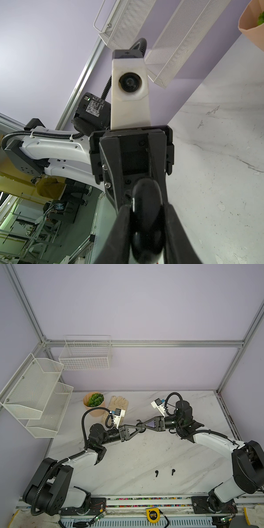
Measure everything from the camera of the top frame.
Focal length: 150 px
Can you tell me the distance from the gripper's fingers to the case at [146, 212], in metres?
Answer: 0.013 metres.
